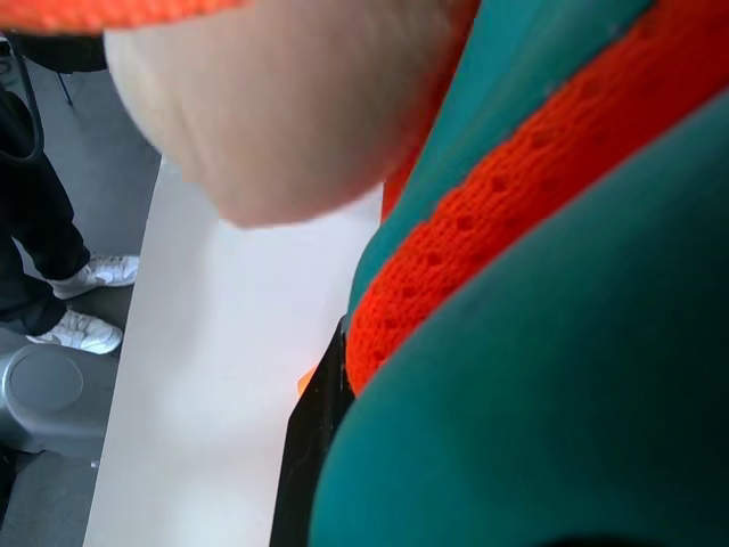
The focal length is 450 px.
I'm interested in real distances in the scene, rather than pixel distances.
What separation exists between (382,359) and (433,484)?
1.9cm

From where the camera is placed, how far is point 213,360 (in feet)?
0.929

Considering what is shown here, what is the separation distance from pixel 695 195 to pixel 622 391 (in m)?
0.025

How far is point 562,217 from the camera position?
0.188 feet

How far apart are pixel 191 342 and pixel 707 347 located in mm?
282

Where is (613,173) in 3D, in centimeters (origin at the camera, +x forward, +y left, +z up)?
(5.6, -3.2, 1.3)

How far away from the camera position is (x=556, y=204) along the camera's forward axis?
61 mm

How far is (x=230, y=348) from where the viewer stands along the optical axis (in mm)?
287

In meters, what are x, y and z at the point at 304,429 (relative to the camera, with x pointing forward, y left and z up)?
(0.071, 0.008, -0.025)

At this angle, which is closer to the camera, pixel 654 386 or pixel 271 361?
pixel 654 386

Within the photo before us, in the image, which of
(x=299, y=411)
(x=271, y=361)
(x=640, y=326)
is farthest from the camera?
(x=271, y=361)

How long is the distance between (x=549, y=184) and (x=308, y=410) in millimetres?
50

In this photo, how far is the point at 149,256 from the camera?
1.082ft

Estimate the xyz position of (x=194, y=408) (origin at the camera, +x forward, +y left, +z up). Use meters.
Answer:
(0.269, 0.098, -0.081)

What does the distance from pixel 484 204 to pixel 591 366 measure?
0.082 feet

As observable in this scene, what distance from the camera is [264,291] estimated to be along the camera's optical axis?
307 millimetres

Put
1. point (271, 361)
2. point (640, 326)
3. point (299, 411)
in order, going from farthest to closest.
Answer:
point (271, 361) > point (299, 411) > point (640, 326)

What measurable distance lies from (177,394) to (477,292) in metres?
0.257

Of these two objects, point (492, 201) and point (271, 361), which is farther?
point (271, 361)

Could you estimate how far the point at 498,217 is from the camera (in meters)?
0.062

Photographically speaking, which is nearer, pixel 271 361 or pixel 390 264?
pixel 390 264

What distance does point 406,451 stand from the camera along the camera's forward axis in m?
0.062

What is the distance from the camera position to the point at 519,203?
62 mm
